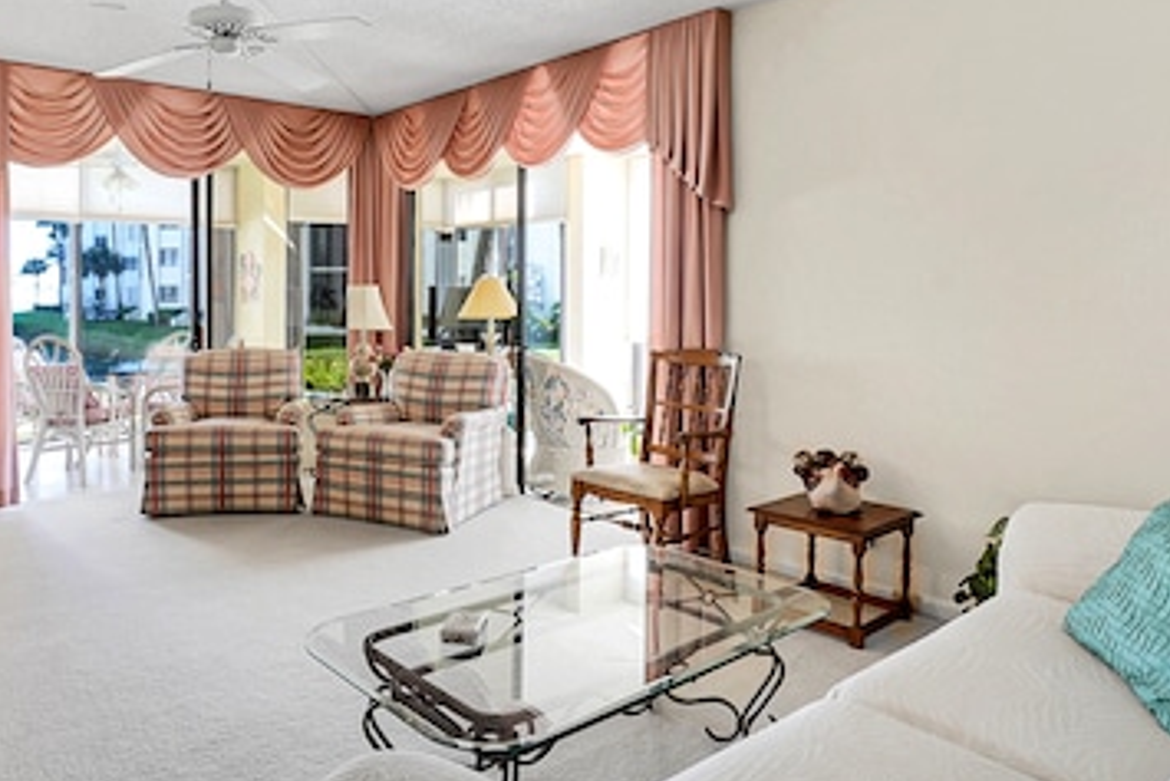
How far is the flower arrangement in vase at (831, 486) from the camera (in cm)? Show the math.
Opposite edges: (794, 475), (870, 475)
Actual span ≈ 28.0 cm
Apparent span = 870 − 794 = 76 px
Focal length ≈ 890 px
Depth = focal length × actual span / apparent span = 890 × 28.0 / 76 = 327.9 cm
